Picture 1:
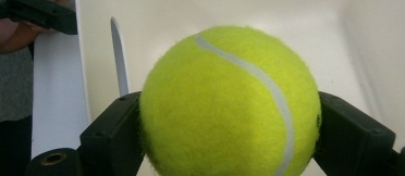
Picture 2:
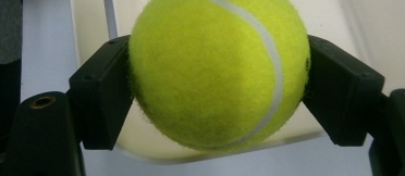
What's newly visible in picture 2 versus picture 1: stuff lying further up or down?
down
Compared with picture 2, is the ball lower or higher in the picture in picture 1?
lower
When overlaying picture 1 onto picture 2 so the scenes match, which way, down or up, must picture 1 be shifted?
up
